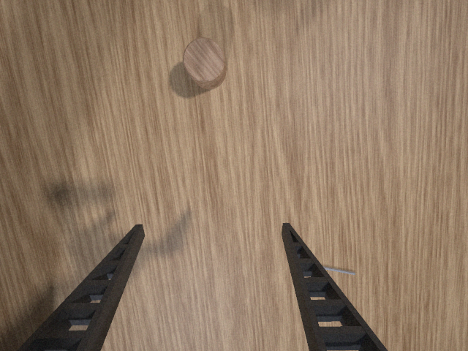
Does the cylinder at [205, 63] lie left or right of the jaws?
To line up with the cylinder at [205, 63], the gripper must shift left.
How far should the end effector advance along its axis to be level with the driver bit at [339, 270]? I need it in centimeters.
Ignoring sideways offset, the driver bit at [339, 270] is ahead of the fingertips along the gripper's axis by 10.7 centimeters.
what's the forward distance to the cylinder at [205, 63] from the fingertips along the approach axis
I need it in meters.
To be level with the cylinder at [205, 63], the gripper must still advance 0.144 meters.
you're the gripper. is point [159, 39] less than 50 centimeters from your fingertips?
yes
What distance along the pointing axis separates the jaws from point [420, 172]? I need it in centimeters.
Along the tool axis, point [420, 172] sits beyond the tool tip by 15.0 centimeters.
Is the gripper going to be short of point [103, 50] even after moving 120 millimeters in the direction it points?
yes
